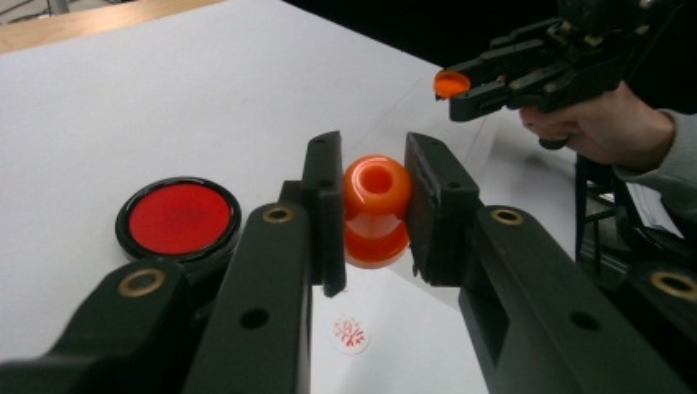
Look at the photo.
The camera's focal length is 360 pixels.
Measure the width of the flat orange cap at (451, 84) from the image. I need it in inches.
1.0 inches
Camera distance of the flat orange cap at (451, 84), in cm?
27.3 centimetres
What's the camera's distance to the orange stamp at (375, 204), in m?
0.095 metres
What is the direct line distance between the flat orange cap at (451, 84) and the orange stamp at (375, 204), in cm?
21.1 centimetres
